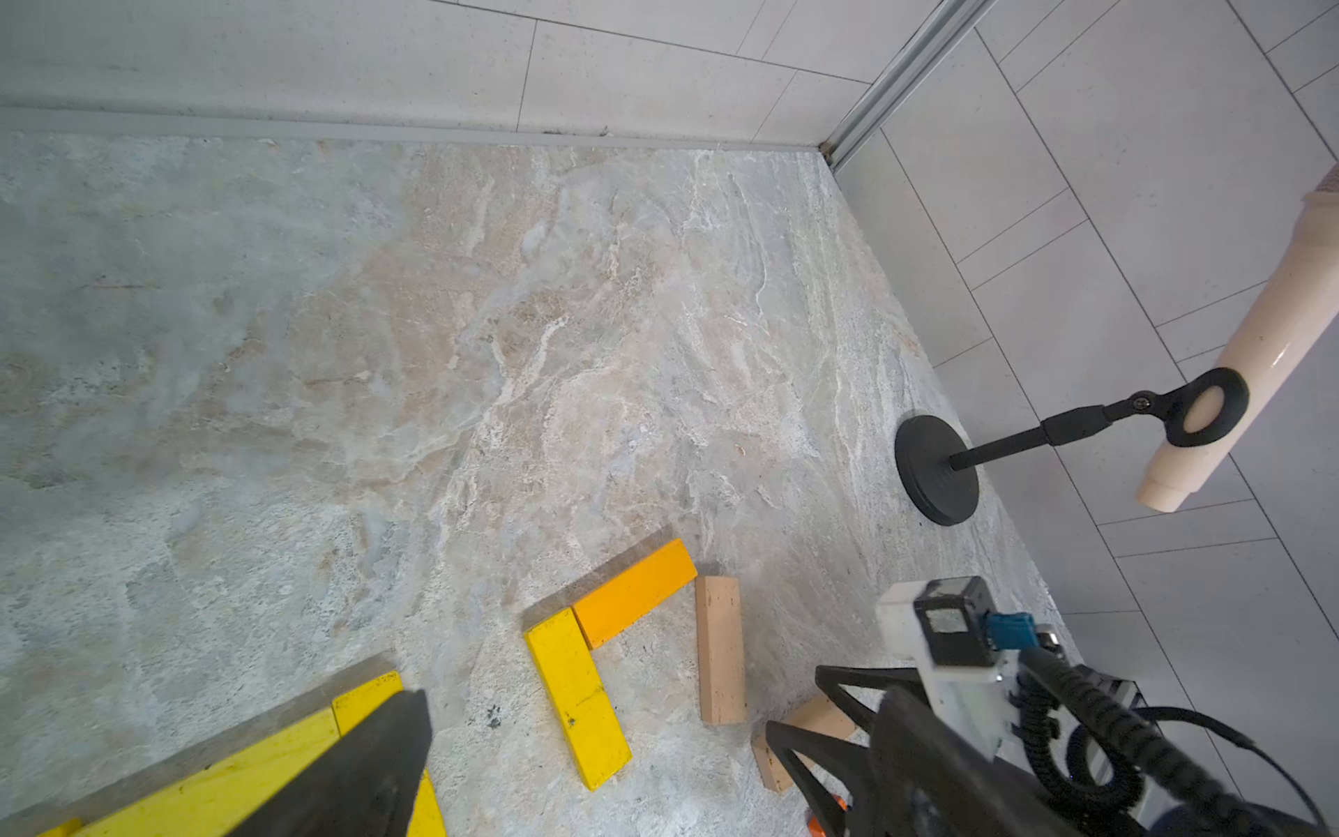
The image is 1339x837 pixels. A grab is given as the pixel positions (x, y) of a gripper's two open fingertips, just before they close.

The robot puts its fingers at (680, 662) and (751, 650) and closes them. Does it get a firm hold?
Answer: Yes

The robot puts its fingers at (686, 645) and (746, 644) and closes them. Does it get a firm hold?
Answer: Yes

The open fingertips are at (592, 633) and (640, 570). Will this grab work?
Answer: No

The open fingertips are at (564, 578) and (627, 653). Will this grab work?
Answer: Yes

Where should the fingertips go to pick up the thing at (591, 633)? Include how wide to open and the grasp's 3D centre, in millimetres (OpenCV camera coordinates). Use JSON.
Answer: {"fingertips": [[597, 565], [630, 641]], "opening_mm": 50, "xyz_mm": [-24, 101, 306]}

